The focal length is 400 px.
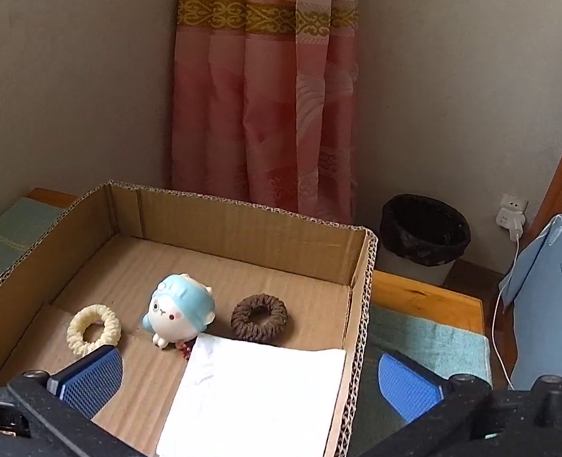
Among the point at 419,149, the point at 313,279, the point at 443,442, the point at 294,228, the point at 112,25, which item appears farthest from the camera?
the point at 419,149

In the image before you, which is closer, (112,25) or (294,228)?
(294,228)

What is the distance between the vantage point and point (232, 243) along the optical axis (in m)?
0.356

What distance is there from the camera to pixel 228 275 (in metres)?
0.349

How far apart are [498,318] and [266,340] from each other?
0.935m

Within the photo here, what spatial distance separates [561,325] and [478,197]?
52.3 centimetres

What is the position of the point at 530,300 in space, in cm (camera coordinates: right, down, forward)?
(60.9, 16.0, 82.5)

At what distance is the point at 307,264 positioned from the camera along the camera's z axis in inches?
13.77

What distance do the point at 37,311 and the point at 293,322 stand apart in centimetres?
21.0

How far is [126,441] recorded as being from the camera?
0.692 ft

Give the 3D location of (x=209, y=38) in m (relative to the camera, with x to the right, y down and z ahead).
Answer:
(-0.124, -0.349, 0.668)

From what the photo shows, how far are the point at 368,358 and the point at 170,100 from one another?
2.153 feet

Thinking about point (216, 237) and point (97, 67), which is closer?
point (216, 237)

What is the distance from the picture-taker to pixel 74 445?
0.061 meters

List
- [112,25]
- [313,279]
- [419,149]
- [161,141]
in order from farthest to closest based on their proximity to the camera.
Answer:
1. [419,149]
2. [161,141]
3. [112,25]
4. [313,279]

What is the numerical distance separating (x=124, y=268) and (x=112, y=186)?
0.077m

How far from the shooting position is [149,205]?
35.3cm

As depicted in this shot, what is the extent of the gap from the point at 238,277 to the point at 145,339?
0.338 feet

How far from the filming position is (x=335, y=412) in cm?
21.4

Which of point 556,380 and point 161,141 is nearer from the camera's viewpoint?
point 556,380

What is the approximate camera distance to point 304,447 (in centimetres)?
20.5

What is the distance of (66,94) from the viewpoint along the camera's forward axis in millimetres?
481

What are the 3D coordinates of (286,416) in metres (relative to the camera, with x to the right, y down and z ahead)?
(0.004, 0.113, 0.223)
